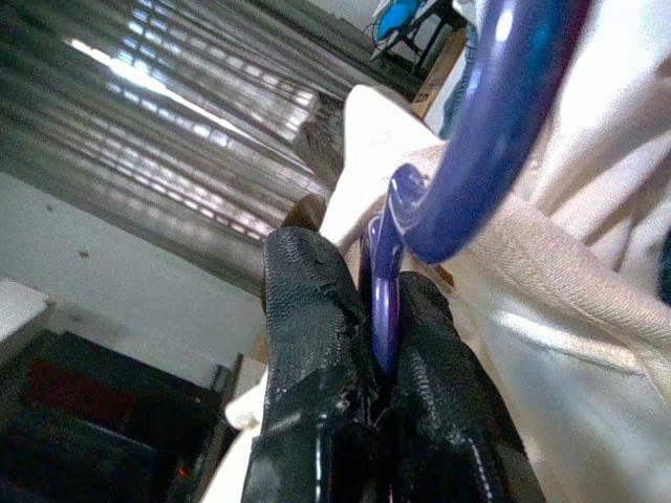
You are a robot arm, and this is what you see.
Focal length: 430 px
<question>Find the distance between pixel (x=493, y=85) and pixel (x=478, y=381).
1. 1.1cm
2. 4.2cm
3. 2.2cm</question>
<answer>2.</answer>
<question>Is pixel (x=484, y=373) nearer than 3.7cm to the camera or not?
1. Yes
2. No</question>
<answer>2.</answer>
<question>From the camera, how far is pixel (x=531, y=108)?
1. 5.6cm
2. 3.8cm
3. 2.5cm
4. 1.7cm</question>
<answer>1.</answer>
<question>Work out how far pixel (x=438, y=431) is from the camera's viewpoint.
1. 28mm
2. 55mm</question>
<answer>2.</answer>
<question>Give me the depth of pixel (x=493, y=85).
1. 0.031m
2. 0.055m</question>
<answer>2.</answer>
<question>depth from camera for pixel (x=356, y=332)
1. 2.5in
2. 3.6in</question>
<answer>1.</answer>
